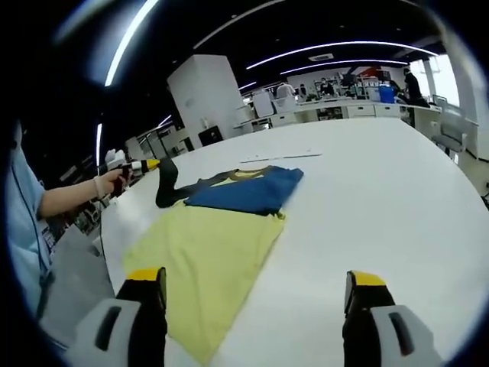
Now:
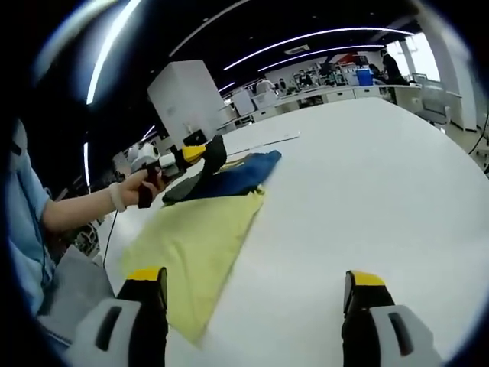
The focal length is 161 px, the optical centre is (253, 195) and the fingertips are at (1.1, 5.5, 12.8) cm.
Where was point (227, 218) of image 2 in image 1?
[243, 238]
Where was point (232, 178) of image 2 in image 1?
[250, 192]
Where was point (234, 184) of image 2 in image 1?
[252, 200]
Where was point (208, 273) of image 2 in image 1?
[221, 296]
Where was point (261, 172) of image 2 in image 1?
[282, 192]
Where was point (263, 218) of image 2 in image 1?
[282, 245]
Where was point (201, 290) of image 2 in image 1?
[213, 314]
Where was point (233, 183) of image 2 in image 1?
[251, 198]
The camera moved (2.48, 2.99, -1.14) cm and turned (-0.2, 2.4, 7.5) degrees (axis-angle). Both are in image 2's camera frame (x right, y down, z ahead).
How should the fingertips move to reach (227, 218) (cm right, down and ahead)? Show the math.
In image 1: (243, 238)
Lens distortion: small
Corrected for the turn = (243, 238) rotated by (0.2, -2.4, -7.5) degrees = (242, 239)
Shift in y = 239 − 218 = 21 px
Pixels from centre = 239 − 195 = 44 px
Depth = (focal length × move down − pixels from centre × move ahead) / shift = (161 × 2.99 − 44 × (-1.14)) / 21 = (481.39 − (-50.16)) / 21 = 531.55 / 21 = 25.3 cm
Right of the camera = (x − centre x) × depth / focal length = (227 − 253) × 25.3 / 161 = -4.1 cm
Down from the camera = (y − centre y) × depth / focal length = (218 − 195) × 25.3 / 161 = 3.6 cm
From the fingertips = (right, down, depth) − fingertips = (-4.1, 3.6, 25.3) − (1.1, 5.5, 12.8) = (-5.2, -1.9, 12.5) cm
If I closed now, would that point be between the fingertips? no
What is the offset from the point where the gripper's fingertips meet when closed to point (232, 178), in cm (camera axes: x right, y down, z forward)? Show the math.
In image 1: (250, 192)
Lens distortion: small
Corrected for the turn = (250, 192) rotated by (0.2, -2.4, -7.5) degrees = (243, 192)
Shift in y = 192 − 178 = 14 px
Pixels from centre = 192 − 195 = -3 px
Depth = (focal length × move down − pixels from centre × move ahead) / shift = (161 × 2.99 − (-3) × (-1.14)) / 14 = (481.39 − 3.42) / 14 = 477.97 / 14 = 34.1 cm
Right of the camera = (x − centre x) × depth / focal length = (232 − 253) × 34.1 / 161 = -4.4 cm
Down from the camera = (y − centre y) × depth / focal length = (178 − 195) × 34.1 / 161 = -3.6 cm
From the fingertips = (right, down, depth) − fingertips = (-4.4, -3.6, 34.1) − (1.1, 5.5, 12.8) = (-5.5, -9.1, 21.3) cm
If I closed now, would that point be between the fingertips? no
